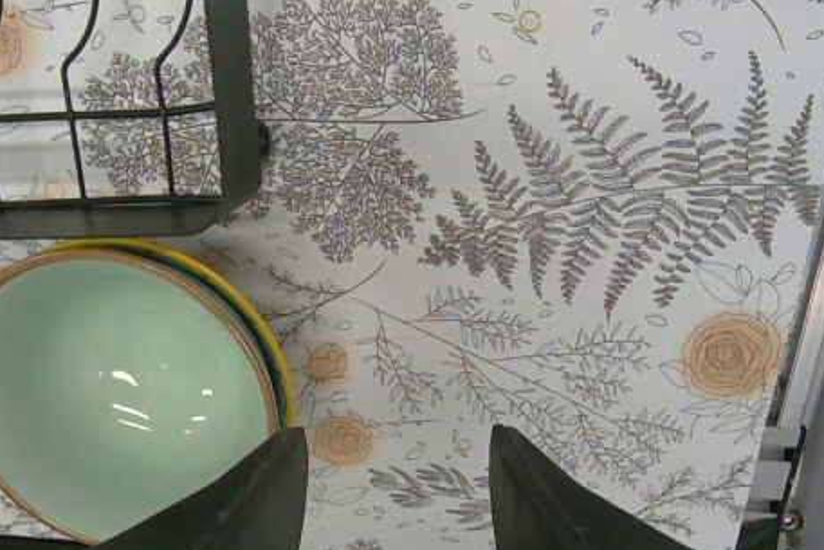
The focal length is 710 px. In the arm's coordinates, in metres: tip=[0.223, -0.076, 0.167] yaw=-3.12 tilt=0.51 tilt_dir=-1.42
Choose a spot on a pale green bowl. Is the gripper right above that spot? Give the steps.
Pale green bowl: at (110, 392)
Where the gripper would land: (429, 262)
Gap right in the image ≈ -0.125 m
Gap up in the image ≈ -0.045 m
Image right, in the arm's axes = (cos(yaw), sin(yaw)) = (cos(-3.12), sin(-3.12)) = (-1.000, -0.022)
Image up, in the arm's axes = (-sin(yaw), cos(yaw)) = (0.022, -1.000)
Move = gap right * image right + gap up * image up = -0.125 * (-1.000, -0.022) + (-0.045) * (0.022, -1.000) = (0.124, 0.048) m
New position = tip + move = (0.223, -0.076) + (0.124, 0.048) = (0.347, -0.028) m
Length of the move = sqrt(0.124^2 + 0.048^2) = 0.133 m
Lined up (within 0.02 m)? 0.133 >= 0.02, so no
